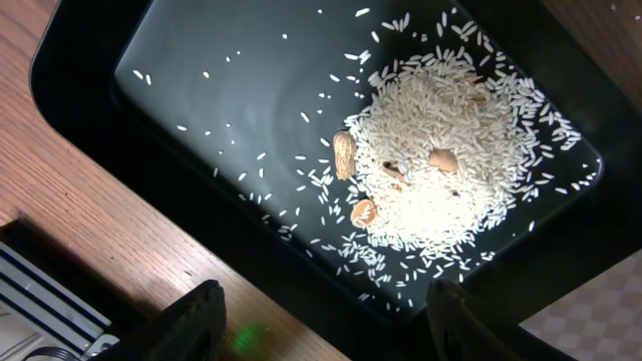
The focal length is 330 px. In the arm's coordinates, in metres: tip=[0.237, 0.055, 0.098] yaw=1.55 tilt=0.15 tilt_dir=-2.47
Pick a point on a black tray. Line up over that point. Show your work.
Black tray: at (232, 80)
Going straight down, the gripper lands at: (339, 179)
Gap right in the image ≈ -0.062 m
Gap up in the image ≈ 0.056 m
Image right, in the arm's axes = (cos(yaw), sin(yaw)) = (cos(1.55), sin(1.55)) = (0.021, 1.000)
Image up, in the arm's axes = (-sin(yaw), cos(yaw)) = (-1.000, 0.021)
Move = gap right * image right + gap up * image up = -0.062 * (0.021, 1.000) + 0.056 * (-1.000, 0.021) = (-0.057, -0.061) m
Target = tip + move = (0.237, 0.055) + (-0.057, -0.061) = (0.180, -0.006) m
Length of the move = sqrt((-0.057)^2 + (-0.061)^2) = 0.083 m
Lined up already (within 0.02 m)? 0.083 >= 0.02, so no
